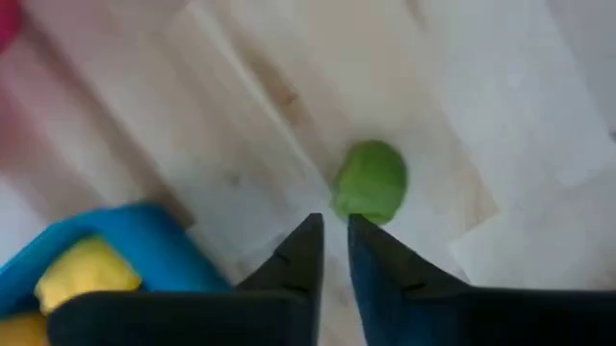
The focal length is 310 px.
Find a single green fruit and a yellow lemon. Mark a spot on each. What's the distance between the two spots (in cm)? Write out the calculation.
Single green fruit: pixel (371, 181), depth ≈ 17.2 cm
Yellow lemon: pixel (86, 272), depth ≈ 16.0 cm
Gap across the image ≈ 15.7 cm
Depth gap = 17.2 − 16.0 = 1.2 cm
Distance = √(gap across the image² + depth gap²) = √(15.7² + 1.2²) = 15.7 cm
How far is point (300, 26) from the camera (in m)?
0.19
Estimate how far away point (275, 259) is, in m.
0.07
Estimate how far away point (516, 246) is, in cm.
22.2
